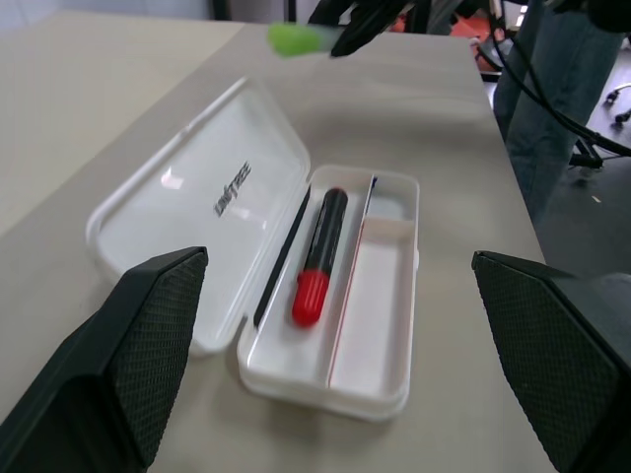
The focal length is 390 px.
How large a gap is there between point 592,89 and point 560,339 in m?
1.066

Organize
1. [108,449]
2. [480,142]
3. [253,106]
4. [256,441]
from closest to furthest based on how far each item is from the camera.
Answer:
[108,449] < [256,441] < [253,106] < [480,142]

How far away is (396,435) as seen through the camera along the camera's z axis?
0.184m

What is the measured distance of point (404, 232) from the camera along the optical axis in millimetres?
275

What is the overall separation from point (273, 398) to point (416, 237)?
139mm

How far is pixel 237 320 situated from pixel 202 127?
0.113 metres

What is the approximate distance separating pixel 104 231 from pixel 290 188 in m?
0.153

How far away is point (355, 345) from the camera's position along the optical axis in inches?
8.49

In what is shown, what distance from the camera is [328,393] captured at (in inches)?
7.43

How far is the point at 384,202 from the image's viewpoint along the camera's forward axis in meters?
0.299

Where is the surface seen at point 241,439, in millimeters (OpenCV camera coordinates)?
(-34, 95, 181)

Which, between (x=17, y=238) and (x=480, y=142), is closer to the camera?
(x=17, y=238)

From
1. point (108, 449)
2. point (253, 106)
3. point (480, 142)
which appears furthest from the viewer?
point (480, 142)

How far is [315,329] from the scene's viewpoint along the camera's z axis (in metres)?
0.223

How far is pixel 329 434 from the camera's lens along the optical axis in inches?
7.28

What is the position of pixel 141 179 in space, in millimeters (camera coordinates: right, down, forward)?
(-82, -28, 183)

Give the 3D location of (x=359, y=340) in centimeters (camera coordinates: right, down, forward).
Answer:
(2.5, 5.7, 21.8)

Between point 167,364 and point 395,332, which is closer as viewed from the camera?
point 167,364

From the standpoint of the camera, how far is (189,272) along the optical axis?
0.091 meters

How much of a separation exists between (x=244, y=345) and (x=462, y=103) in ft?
1.254

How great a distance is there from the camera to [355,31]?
30.0cm

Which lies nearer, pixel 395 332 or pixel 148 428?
pixel 148 428

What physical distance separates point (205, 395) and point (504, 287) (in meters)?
0.160
